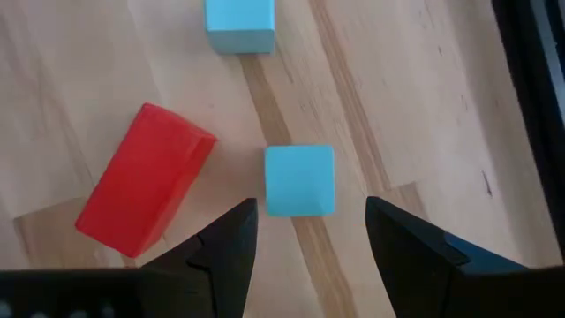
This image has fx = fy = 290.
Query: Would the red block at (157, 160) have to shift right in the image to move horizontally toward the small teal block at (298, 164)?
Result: Yes.
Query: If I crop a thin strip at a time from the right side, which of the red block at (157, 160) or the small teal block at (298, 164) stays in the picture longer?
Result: The red block.
